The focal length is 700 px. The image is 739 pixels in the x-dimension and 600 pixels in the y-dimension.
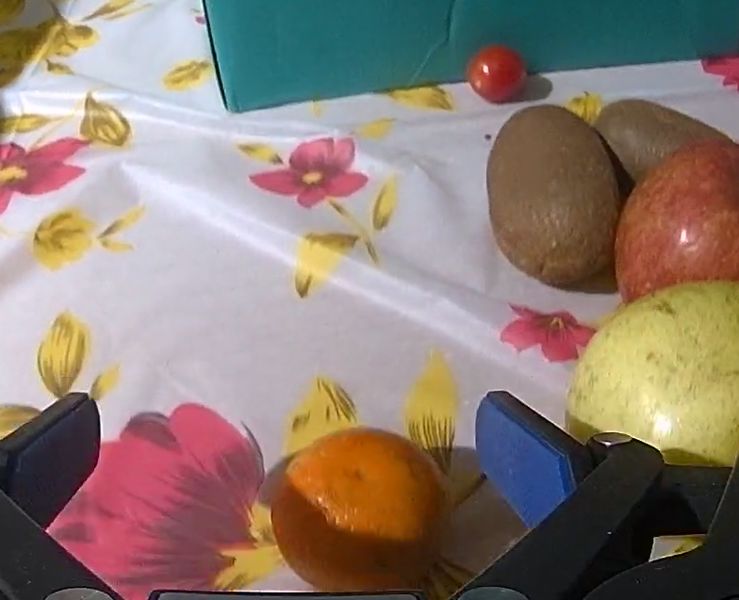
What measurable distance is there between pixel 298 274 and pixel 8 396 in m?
0.107

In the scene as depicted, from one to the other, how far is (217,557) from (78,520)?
0.042m

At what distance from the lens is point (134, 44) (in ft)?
1.181

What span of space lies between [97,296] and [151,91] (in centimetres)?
13.5

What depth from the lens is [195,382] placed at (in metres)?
0.213

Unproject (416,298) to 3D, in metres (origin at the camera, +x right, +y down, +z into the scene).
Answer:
(0.015, -0.001, 0.231)

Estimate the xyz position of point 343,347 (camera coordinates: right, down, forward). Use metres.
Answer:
(-0.008, 0.015, 0.221)

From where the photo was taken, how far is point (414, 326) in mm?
225

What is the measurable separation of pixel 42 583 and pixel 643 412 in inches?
4.93

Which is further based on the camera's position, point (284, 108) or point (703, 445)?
point (284, 108)

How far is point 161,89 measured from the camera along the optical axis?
0.325 meters

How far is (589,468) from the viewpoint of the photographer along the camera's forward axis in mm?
106

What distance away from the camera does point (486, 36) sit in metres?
0.300

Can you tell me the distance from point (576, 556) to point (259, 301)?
172 mm

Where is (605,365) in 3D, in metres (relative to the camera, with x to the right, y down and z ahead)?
(0.055, 0.016, 0.159)

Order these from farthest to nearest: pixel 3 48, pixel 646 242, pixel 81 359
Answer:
pixel 3 48 > pixel 81 359 > pixel 646 242

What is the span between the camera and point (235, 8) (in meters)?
0.266

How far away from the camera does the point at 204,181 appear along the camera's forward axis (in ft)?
0.897

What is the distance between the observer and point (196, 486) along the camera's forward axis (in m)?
0.190

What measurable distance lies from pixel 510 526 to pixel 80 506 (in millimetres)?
119

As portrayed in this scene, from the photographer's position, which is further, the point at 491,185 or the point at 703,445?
the point at 491,185

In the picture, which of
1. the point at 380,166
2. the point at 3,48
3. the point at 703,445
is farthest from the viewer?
the point at 3,48

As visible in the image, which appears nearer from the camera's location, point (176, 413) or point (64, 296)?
point (176, 413)
